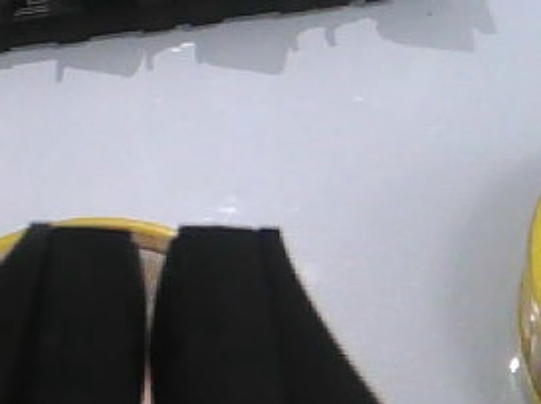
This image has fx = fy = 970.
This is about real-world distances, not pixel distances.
### Give an estimate of the distance between the spot at pixel column 393, row 248 and the spot at pixel column 341, row 94.
4.6 inches

### What's the depth to the spot at pixel column 322, row 262?
21.4 inches

### i need the depth for the spot at pixel column 524, row 52
24.4 inches

### Find the depth of the spot at pixel column 393, row 248.
21.5 inches

